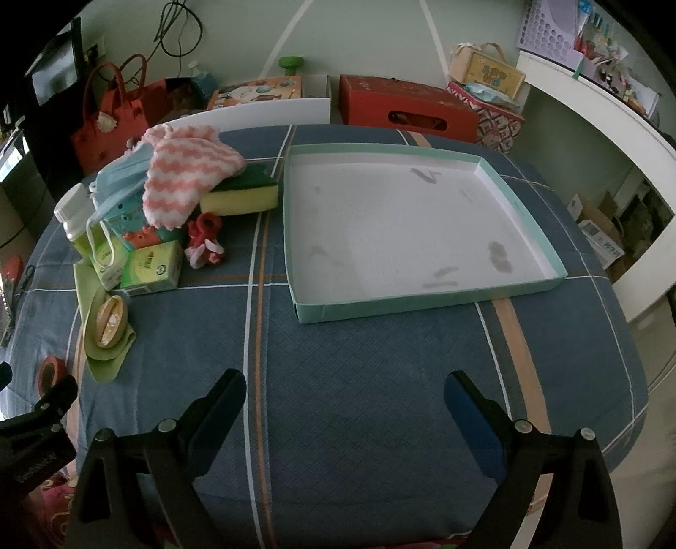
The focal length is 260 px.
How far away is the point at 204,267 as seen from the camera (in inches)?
9.18

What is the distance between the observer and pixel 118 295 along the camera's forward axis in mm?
194

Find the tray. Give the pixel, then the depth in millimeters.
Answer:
(524,211), 293 millimeters

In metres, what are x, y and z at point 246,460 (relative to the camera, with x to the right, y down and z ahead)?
(-0.070, 0.120, 0.155)

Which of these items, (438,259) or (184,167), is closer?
(184,167)

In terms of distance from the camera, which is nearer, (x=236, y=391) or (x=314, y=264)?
(x=236, y=391)

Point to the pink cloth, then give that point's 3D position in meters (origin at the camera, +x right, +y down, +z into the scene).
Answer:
(186,186), at (-0.145, -0.104, 0.195)

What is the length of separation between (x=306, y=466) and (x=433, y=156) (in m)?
0.410

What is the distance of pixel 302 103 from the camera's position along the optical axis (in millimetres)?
416

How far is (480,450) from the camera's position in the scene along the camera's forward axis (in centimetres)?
6.7

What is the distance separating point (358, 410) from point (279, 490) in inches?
3.42

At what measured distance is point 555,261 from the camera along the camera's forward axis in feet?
0.847

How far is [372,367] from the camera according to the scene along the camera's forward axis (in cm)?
19.9

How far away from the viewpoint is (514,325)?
228mm

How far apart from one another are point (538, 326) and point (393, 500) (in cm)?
23.2

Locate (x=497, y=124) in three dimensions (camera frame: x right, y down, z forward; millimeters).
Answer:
(444, -496, 521)

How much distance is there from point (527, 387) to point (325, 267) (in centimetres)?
23.1

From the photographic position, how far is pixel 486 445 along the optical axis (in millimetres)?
63

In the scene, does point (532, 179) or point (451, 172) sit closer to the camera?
point (451, 172)
